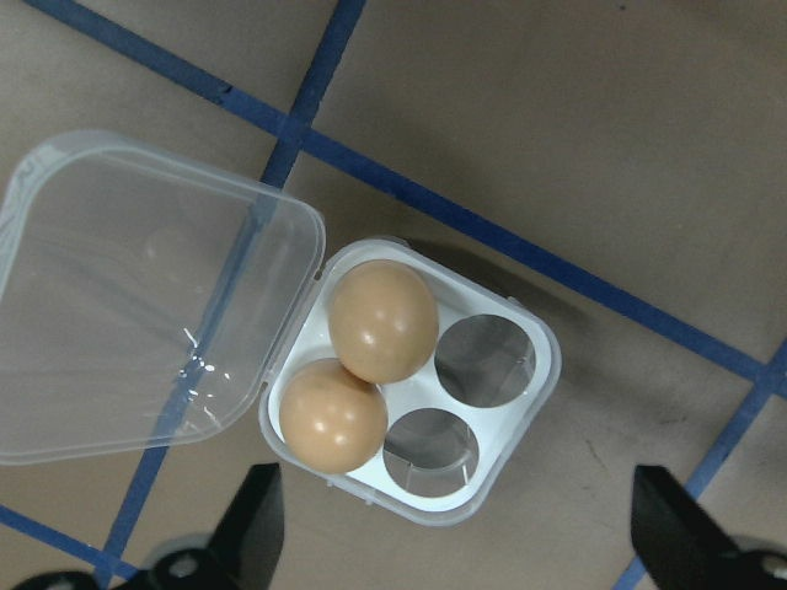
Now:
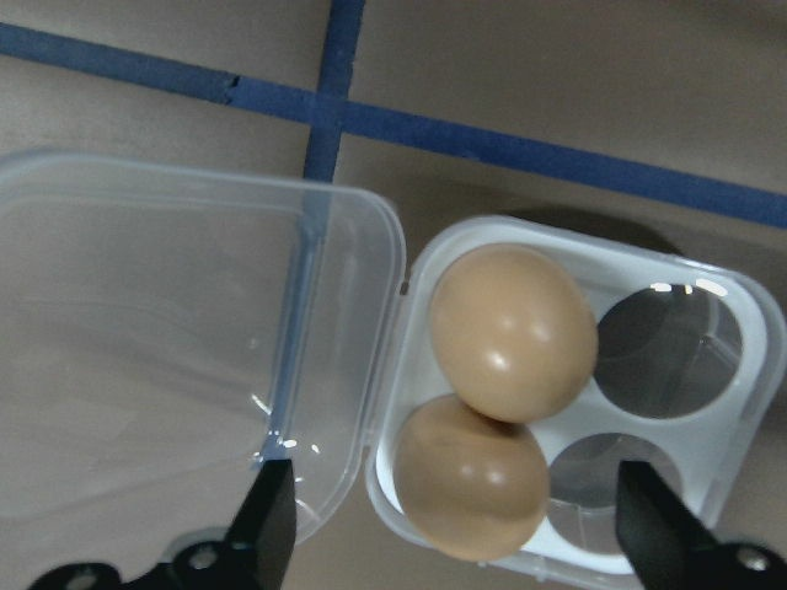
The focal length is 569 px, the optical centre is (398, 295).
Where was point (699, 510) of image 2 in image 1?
[486, 474]
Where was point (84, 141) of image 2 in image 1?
[94, 100]
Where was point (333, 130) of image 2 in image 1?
[294, 146]
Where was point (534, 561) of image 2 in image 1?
[367, 489]
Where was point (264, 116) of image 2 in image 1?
[245, 121]
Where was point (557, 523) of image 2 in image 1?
[391, 468]
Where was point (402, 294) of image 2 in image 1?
[316, 279]
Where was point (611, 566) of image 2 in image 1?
[420, 504]
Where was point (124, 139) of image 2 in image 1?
[128, 107]
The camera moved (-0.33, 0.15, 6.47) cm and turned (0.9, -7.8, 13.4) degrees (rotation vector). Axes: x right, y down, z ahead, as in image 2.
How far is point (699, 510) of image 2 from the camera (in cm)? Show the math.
Same point in image 1: (486, 474)
Lens distortion: small
Corrected for the turn = (486, 474) rotated by (-0.9, 7.8, -13.4) degrees = (610, 455)
Parallax in x = 610 − 699 = -89 px
Pixels from centre = 610 − 398 = 212 px
Depth = (focal length × move right − pixels from centre × move ahead) / parallax = (569 × (-0.33) − 212 × 6.47) / (-89) = (-187.77 − 1371.64) / (-89) = -1559.41 / (-89) = 17.5 cm
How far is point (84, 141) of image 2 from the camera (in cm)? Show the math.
Same point in image 1: (94, 100)
Lens distortion: small
Corrected for the turn = (94, 100) rotated by (-0.9, 7.8, -13.4) degrees = (155, 184)
Parallax in x = 155 − 84 = 71 px
Pixels from centre = 155 − 398 = -243 px
Depth = (focal length × move right − pixels from centre × move ahead) / parallax = (569 × (-0.33) − (-243) × 6.47) / 71 = (-187.77 − (-1572.21)) / 71 = 1384.44 / 71 = 19.5 cm
